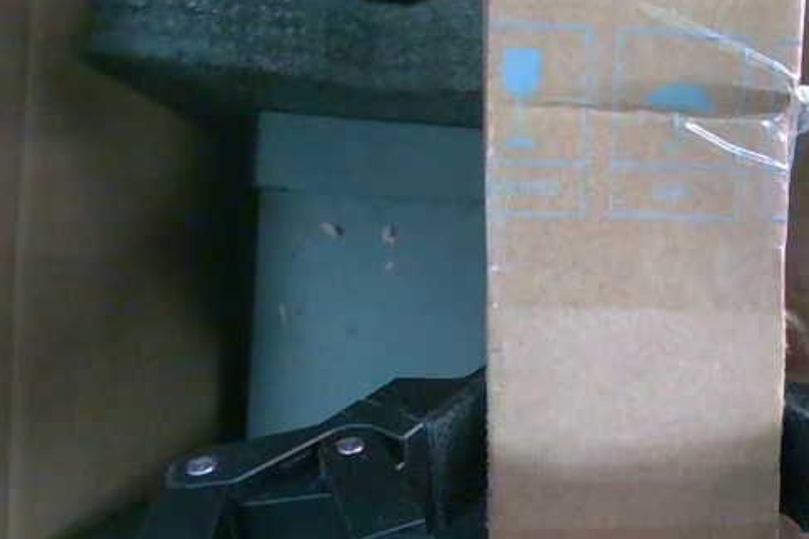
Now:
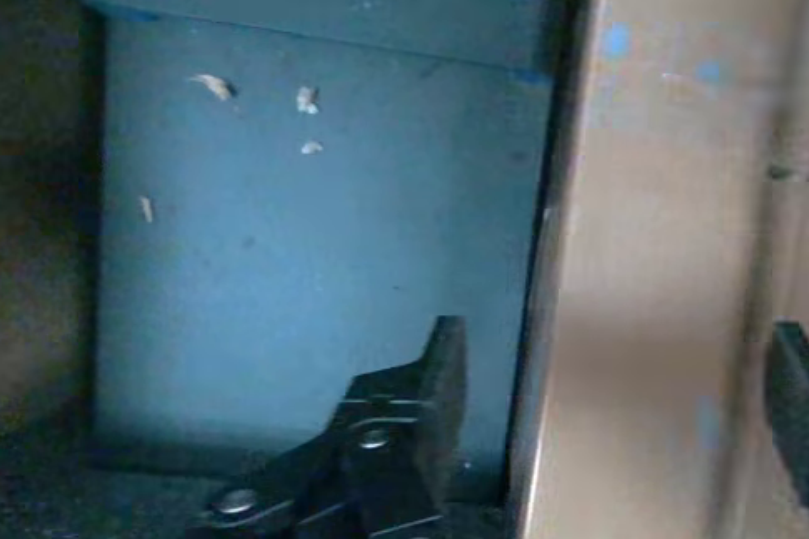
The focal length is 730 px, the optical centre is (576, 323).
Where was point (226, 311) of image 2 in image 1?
[334, 382]
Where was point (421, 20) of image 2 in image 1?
[463, 180]
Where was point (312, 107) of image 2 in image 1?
[392, 239]
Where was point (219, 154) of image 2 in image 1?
[330, 274]
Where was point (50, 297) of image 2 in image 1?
[220, 378]
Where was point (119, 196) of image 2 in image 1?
[264, 306]
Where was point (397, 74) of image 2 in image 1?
[448, 213]
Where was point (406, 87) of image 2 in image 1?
[454, 221]
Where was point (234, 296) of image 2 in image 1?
[340, 371]
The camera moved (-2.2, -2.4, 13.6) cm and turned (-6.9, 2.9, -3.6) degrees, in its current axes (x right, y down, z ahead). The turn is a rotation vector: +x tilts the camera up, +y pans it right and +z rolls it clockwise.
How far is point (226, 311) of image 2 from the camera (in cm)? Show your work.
Match in image 1: (334, 382)
Lens distortion: small
Corrected for the turn = (334, 382) rotated by (6.9, -2.9, 3.6) degrees = (292, 278)
Shift in x = 292 - 226 = 66 px
Pixels from centre = 292 - 576 = -284 px
Depth = (focal length × move right - pixels from centre × move ahead) / shift = (730 × (-2.2) - (-284) × 13.6) / 66 = (-1606 - (-3862.4)) / 66 = 2256.4 / 66 = 34.2 cm
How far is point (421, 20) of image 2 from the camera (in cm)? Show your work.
Match in image 1: (463, 180)
Lens distortion: small
Corrected for the turn = (463, 180) rotated by (6.9, -2.9, 3.6) degrees = (433, 76)
Shift in y = 76 - 20 = 56 px
Pixels from centre = 76 - 323 = -247 px
Depth = (focal length × move down - pixels from centre × move ahead) / shift = (730 × (-2.4) - (-247) × 13.6) / 56 = (-1752 - (-3359.2)) / 56 = 1607.2 / 56 = 28.7 cm
